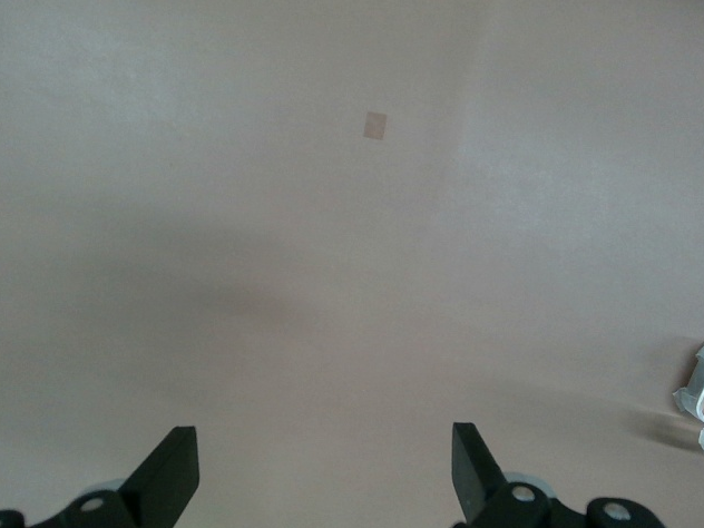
The camera sees the surface at (56, 107) at a depth of 51.6 centimeters.
In this image, the depth of the surface at (351, 334) is roughly 54.9 centimeters.
In camera coordinates, the surface at (476, 490) has a depth of 11.9 centimeters.
